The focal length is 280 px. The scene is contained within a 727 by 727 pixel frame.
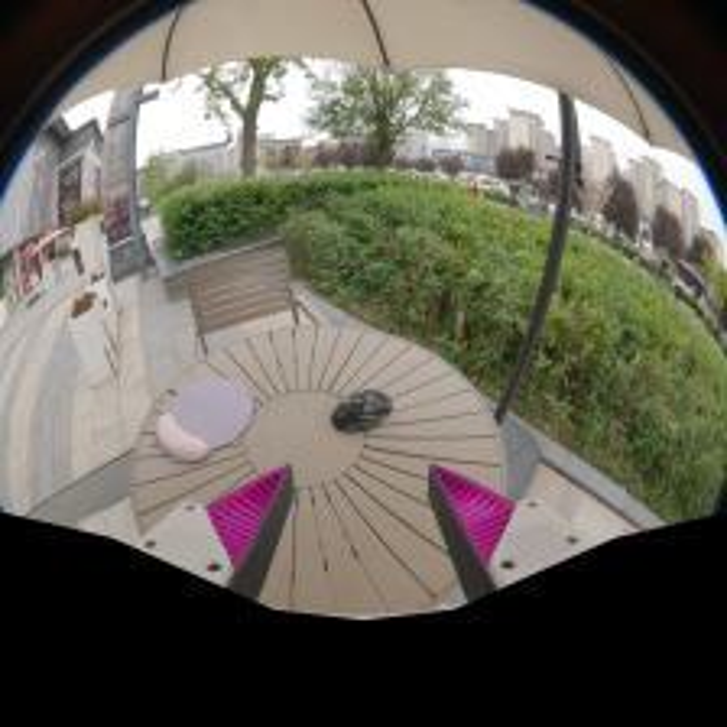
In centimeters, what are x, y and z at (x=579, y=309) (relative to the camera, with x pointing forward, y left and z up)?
(130.1, -128.0, 31.2)

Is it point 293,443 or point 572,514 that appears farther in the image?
point 572,514

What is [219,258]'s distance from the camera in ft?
9.076

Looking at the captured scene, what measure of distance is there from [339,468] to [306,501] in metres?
0.087

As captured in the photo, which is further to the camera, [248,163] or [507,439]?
[248,163]

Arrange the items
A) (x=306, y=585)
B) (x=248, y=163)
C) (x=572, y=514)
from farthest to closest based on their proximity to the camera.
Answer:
(x=248, y=163)
(x=572, y=514)
(x=306, y=585)

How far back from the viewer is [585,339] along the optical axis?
4.230ft

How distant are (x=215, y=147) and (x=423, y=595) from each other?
6.212 m

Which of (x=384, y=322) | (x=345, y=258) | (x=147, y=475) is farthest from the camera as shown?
(x=345, y=258)

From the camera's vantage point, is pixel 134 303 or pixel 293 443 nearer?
pixel 293 443

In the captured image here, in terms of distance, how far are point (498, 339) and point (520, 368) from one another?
2.424 ft

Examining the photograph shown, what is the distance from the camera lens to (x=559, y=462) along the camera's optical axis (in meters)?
1.264

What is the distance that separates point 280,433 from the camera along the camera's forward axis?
21.59 inches

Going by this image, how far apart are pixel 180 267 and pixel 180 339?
1181mm

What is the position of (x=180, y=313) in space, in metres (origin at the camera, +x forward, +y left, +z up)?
(2.451, 1.893, 0.507)

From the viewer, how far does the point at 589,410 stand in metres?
1.305

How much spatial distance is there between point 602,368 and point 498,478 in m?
1.407

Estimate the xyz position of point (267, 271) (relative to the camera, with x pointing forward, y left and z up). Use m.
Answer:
(1.201, 0.439, 0.418)

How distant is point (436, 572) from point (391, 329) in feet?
6.547

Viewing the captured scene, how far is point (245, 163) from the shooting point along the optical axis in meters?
3.683

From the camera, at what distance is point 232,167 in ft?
13.186

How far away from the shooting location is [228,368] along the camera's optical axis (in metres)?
0.697

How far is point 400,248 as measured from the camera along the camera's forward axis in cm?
219.4
